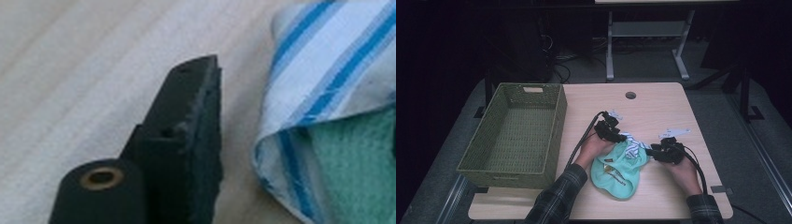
Is the point at <247, 60> further away from the camera than the point at <193, 163>? Answer in JSON. Answer: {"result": true}
Is the point at <164, 220> further away from the camera than the point at <78, 19>? Answer in JSON. Answer: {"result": false}
please estimate depth for the point at <128, 66>
Give it in m. Answer in JSON. Answer: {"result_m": 0.126}
what's the real distance the point at <193, 163> to the point at <236, 127>
Give it in m. Answer in JSON. Answer: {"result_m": 0.044}
Distance of the point at <236, 127> from camera < 0.049 meters? Answer in JSON. Answer: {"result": false}
Does the point at <121, 143> lie beyond 0.05 meters of the camera? Answer in JSON. Answer: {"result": true}
So how far is the point at <128, 66> from the point at <164, 220>? Give it in m. Answer in JSON. Answer: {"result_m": 0.059}
